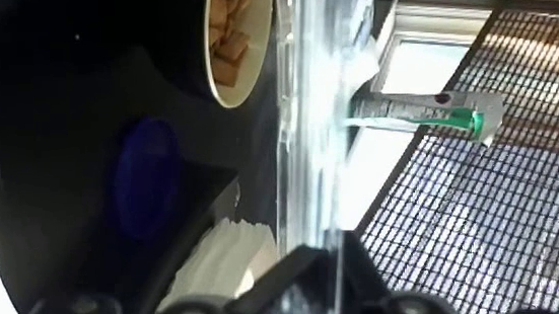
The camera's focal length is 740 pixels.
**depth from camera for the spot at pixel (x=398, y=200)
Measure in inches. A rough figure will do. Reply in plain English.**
The spot at pixel (x=398, y=200) appears at a camera distance of 81 inches.

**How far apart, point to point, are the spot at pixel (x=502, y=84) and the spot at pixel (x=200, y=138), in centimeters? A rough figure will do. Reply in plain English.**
The distance separating the spot at pixel (x=502, y=84) and the spot at pixel (x=200, y=138) is roughly 190 centimeters.

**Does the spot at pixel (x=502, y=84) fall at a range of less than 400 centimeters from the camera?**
Yes

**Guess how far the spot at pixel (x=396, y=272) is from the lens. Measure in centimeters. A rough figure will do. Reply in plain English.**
From the viewpoint of this photo, the spot at pixel (x=396, y=272) is 190 centimeters away.

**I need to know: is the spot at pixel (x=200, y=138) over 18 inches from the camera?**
Yes

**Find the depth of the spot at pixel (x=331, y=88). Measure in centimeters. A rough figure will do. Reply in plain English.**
The spot at pixel (x=331, y=88) appears at a camera distance of 16 centimeters.

